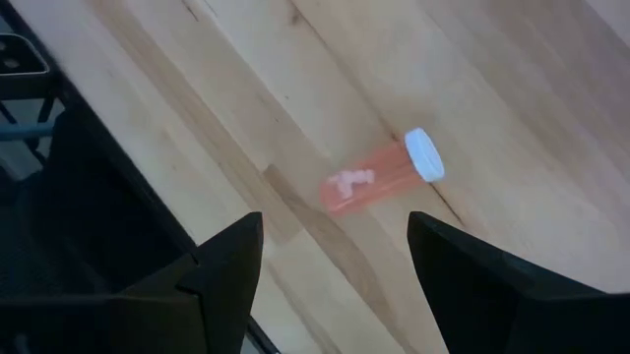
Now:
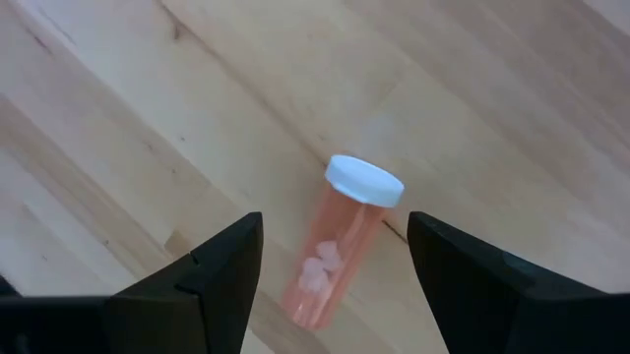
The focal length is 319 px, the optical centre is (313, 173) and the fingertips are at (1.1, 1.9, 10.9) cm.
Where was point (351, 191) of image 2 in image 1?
[412, 156]
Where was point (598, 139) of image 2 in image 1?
[604, 143]
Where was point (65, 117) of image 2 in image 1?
[201, 68]
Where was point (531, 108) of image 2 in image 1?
[558, 114]
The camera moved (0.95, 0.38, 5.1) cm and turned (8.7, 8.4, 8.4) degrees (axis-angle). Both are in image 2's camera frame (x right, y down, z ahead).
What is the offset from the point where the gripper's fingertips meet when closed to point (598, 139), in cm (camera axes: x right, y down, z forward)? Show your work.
Same point in image 1: (604, 143)
Lens distortion: small
Without the rotation = (604, 143) rotated by (-8.7, -8.4, -8.4) degrees = (522, 158)
Shift in x = 522 - 598 = -76 px
Pixels from centre = 522 - 313 = 209 px
Depth = (focal length · move right - pixels from centre · move ahead) / shift = (319 · 0.95 - 209 · 5.1) / (-76) = (303.05 - 1065.9) / (-76) = -762.85 / (-76) = 10.0 cm
Right of the camera ≈ 9.1 cm
Down from the camera ≈ -1.1 cm
Offset = (right, down, depth) - fingertips = (9.1, -1.1, 10.0) - (1.1, 1.9, 10.9) = (8.0, -3.0, -0.9) cm
Would the fingertips close on that exact spot? no
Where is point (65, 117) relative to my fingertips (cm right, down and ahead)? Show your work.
Same point in image 1: (201, 68)
Lens distortion: small
Without the rotation = (201, 68) rotated by (-8.7, -8.4, -8.4) degrees = (139, 135)
Shift in x = 139 - 65 = 74 px
Pixels from centre = 139 - 313 = -174 px
Depth = (focal length · move right - pixels from centre · move ahead) / shift = (319 · 0.95 - (-174) · 5.1) / 74 = (303.05 - (-887.4)) / 74 = 1190.45 / 74 = 16.1 cm
Right of the camera ≈ -12.7 cm
Down from the camera ≈ -2.9 cm
Offset = (right, down, depth) - fingertips = (-12.7, -2.9, 16.1) - (1.1, 1.9, 10.9) = (-13.8, -4.8, 5.2) cm
Would the fingertips close on that exact spot? no
